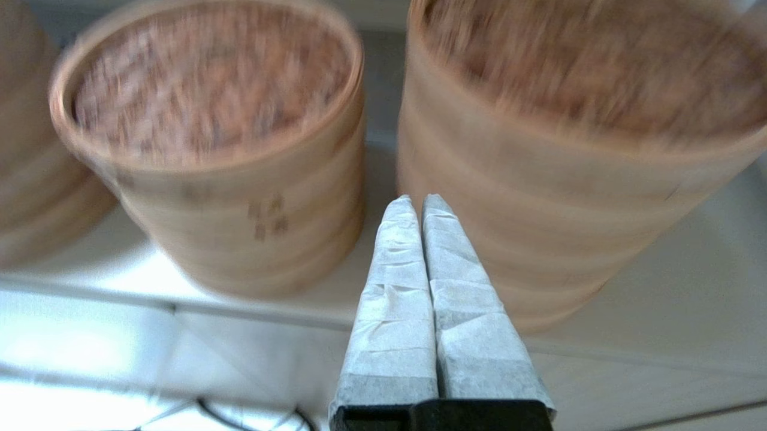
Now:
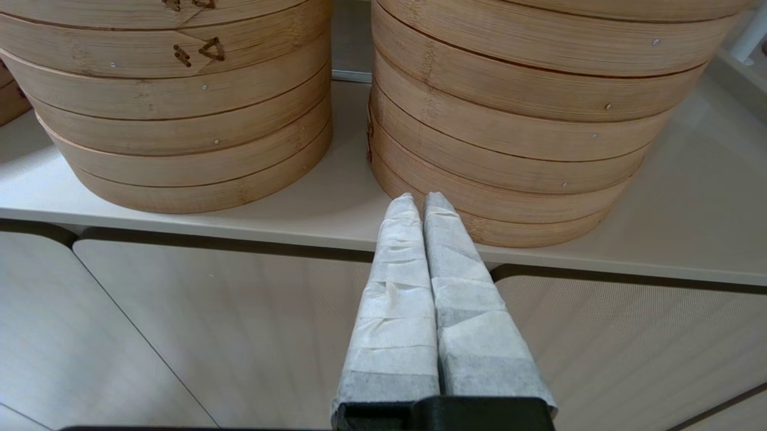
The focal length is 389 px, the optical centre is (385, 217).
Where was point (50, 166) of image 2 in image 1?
[153, 255]
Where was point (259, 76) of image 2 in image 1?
[311, 228]
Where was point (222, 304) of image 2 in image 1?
[281, 348]
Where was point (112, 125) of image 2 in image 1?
[208, 263]
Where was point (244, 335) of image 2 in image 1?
[296, 362]
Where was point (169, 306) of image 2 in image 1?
[242, 346]
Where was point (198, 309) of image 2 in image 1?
[263, 348]
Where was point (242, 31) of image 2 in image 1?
[300, 212]
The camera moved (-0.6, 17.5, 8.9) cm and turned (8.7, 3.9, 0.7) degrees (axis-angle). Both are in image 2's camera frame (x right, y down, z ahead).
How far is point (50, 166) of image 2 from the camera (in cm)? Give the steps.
Match in image 1: (153, 255)
Lens distortion: small
With the camera's turn undone = (153, 255) rotated by (-8.7, -3.9, -0.7) degrees = (109, 322)
Parallax in y = 322 - 166 = 156 px
Pixels from centre = 322 - 217 = 105 px
Depth = (focal length * move down - pixels from centre * move ahead) / parallax = (389 * 17.5 - 105 * 8.9) / 156 = (6807.5 - 934.5) / 156 = 5873 / 156 = 37.6 cm
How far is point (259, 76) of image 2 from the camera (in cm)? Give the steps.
Match in image 1: (311, 228)
Lens distortion: small
With the camera's turn undone = (311, 228) rotated by (-8.7, -3.9, -0.7) degrees = (282, 290)
Parallax in y = 290 - 76 = 214 px
Pixels from centre = 290 - 217 = 73 px
Depth = (focal length * move down - pixels from centre * move ahead) / parallax = (389 * 17.5 - 73 * 8.9) / 214 = (6807.5 - 649.7) / 214 = 6157.8 / 214 = 28.8 cm
